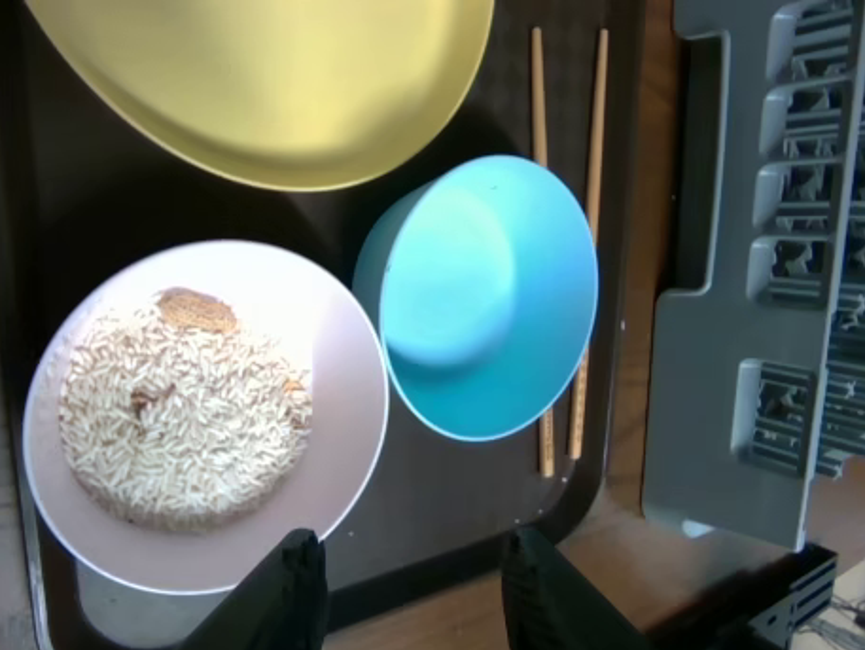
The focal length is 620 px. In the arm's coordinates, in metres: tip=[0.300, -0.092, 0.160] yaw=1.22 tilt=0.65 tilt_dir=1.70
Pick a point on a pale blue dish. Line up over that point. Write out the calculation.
Pale blue dish: pixel (476, 264)
Where the gripper would land: (161, 371)
Gap right in the picture ≈ 0.152 m
Gap up in the picture ≈ 0.036 m
Picture right, in the arm's axes = (cos(yaw), sin(yaw)) = (cos(1.22), sin(1.22)) = (0.344, 0.939)
Picture up, in the arm's axes = (-sin(yaw), cos(yaw)) = (-0.939, 0.344)
Move = gap right × picture right + gap up × picture up = 0.152 × (0.344, 0.939) + 0.036 × (-0.939, 0.344) = (0.018, 0.155) m
Goal = tip + move = (0.300, -0.092) + (0.018, 0.155) = (0.318, 0.063) m
Length of the move = √(0.018² + 0.155²) = 0.156 m
Lined up to begin with (within 0.02 m)? 0.156 ≥ 0.02, so no
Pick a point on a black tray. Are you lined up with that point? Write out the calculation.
Black tray: pixel (97, 199)
Where the gripper would land: (161, 371)
Gap right in the picture ≈ -0.016 m
Gap up in the picture ≈ 0.060 m
Picture right, in the arm's axes = (cos(yaw), sin(yaw)) = (cos(1.22), sin(1.22)) = (0.344, 0.939)
Picture up, in the arm's axes = (-sin(yaw), cos(yaw)) = (-0.939, 0.344)
Move = gap right × picture right + gap up × picture up = -0.016 × (0.344, 0.939) + 0.060 × (-0.939, 0.344) = (-0.062, 0.006) m
Goal = tip + move = (0.300, -0.092) + (-0.062, 0.006) = (0.238, -0.086) m
Length of the move = √((-0.062)² + 0.006²) = 0.062 m
Lined up (within 0.02 m)? 0.062 ≥ 0.02, so no
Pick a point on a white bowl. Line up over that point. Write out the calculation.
White bowl: pixel (286, 296)
Where the gripper would land: (161, 371)
Gap right in the picture ≈ 0.046 m
Gap up in the picture ≈ 0.026 m
Picture right, in the arm's axes = (cos(yaw), sin(yaw)) = (cos(1.22), sin(1.22)) = (0.344, 0.939)
Picture up, in the arm's axes = (-sin(yaw), cos(yaw)) = (-0.939, 0.344)
Move = gap right × picture right + gap up × picture up = 0.046 × (0.344, 0.939) + 0.026 × (-0.939, 0.344) = (-0.009, 0.052) m
Goal = tip + move = (0.300, -0.092) + (-0.009, 0.052) = (0.291, -0.040) m
Length of the move = √((-0.009)² + 0.052²) = 0.053 m
Lined up to begin with (within 0.02 m)? 0.053 ≥ 0.02, so no
